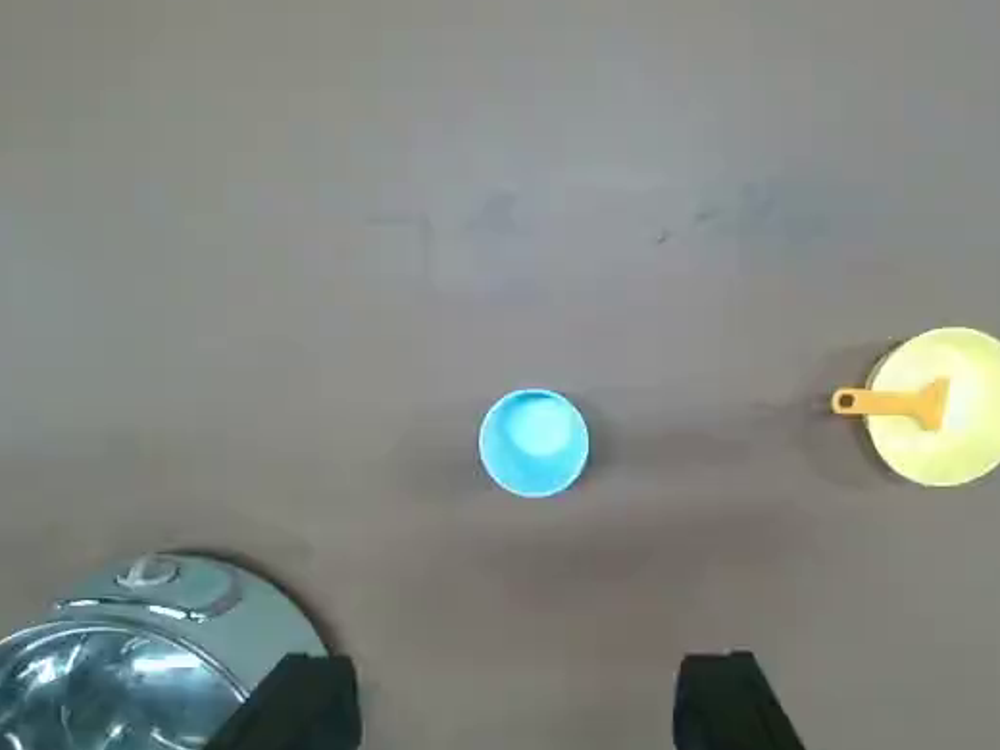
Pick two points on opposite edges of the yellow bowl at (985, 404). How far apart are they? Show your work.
Actual size ~ 11.9 cm
Edges: (947, 327), (947, 485)
Apparent size = 485 - 327 = 158 px
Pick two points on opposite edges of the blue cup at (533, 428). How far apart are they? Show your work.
Actual size ~ 8.4 cm
Edges: (533, 389), (533, 497)
Apparent size = 497 - 389 = 108 px
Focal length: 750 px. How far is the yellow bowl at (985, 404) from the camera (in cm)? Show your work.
Distance = focal length * actual size / apparent size = 750 * 11.9 / 158 = 56.5 cm
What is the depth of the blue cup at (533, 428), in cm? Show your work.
Distance = focal length * actual size / apparent size = 750 * 8.4 / 108 = 58.3 cm
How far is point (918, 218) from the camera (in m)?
0.568
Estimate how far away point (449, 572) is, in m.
0.625
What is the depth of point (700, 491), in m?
0.609
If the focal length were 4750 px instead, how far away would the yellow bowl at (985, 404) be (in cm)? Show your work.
Distance = focal length * actual size / apparent size = 4750 * 11.9 / 158 = 357.8 cm
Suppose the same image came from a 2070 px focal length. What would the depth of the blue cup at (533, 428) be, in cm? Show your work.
Distance = focal length * actual size / apparent size = 2070 * 8.4 / 108 = 161.0 cm
